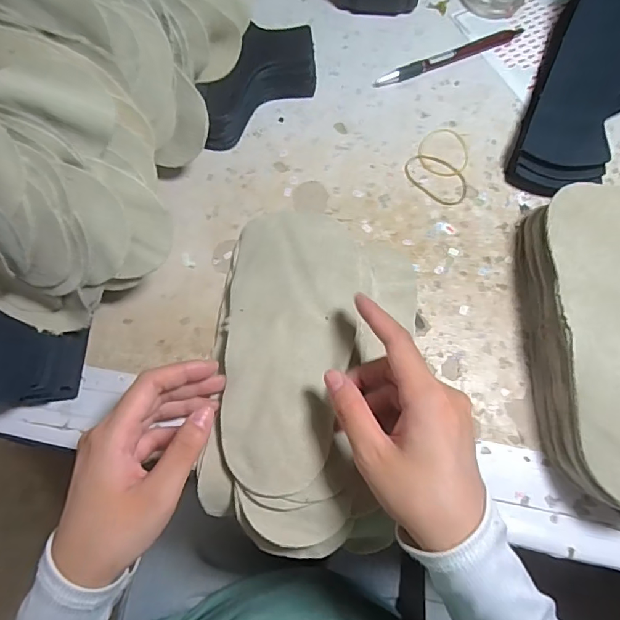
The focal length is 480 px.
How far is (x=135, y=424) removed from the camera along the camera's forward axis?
270 millimetres

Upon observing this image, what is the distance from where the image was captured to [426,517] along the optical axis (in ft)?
0.772

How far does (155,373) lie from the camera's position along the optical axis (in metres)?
0.284

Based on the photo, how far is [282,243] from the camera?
362mm

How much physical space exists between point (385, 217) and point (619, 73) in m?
0.223

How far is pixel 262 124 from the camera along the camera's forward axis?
0.415 meters

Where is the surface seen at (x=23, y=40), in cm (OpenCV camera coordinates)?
(-16.4, -15.4, 27.3)

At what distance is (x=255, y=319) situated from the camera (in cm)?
33.5

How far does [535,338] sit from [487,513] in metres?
0.145

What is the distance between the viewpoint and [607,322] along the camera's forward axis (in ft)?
0.991

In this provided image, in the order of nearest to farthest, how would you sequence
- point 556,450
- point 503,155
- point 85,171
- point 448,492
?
1. point 448,492
2. point 85,171
3. point 556,450
4. point 503,155

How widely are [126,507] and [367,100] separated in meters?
0.366

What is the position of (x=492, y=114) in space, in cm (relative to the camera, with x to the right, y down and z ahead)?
(15.9, -17.1, 41.5)

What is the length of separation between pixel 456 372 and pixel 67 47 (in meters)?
0.323

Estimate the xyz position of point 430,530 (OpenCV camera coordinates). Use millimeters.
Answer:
(59, 108, 234)

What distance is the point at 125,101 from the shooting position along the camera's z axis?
0.291 meters

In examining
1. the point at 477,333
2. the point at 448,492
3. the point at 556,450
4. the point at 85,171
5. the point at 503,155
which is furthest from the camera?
the point at 503,155

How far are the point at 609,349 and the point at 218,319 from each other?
0.862 feet

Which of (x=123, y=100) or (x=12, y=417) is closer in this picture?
(x=123, y=100)

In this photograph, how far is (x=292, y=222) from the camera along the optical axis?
373 millimetres

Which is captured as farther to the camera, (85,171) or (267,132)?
(267,132)

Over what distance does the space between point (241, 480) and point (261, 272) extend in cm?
14.5

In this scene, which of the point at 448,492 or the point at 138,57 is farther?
the point at 138,57
